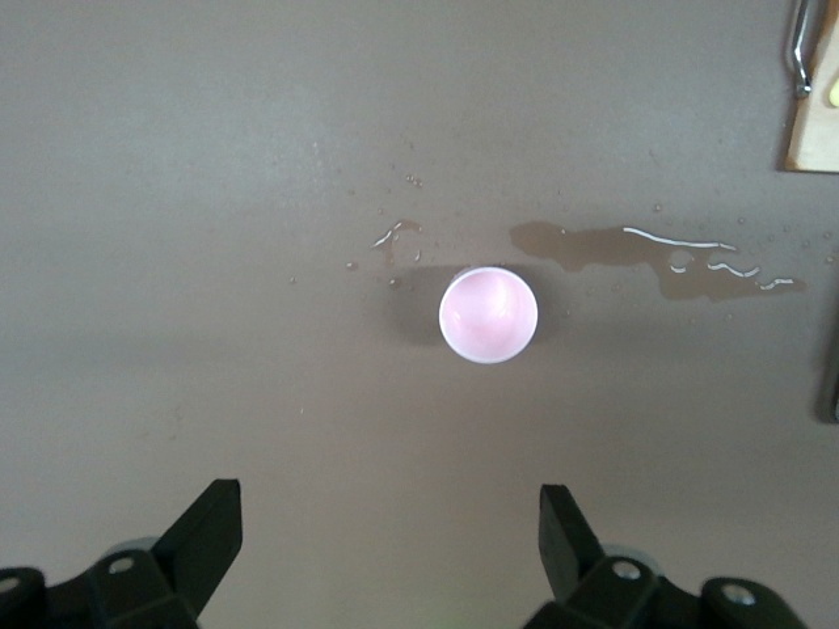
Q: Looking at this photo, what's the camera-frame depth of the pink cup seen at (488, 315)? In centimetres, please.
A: 43.7 cm.
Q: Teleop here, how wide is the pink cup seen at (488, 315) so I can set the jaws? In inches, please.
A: 3.2 in.
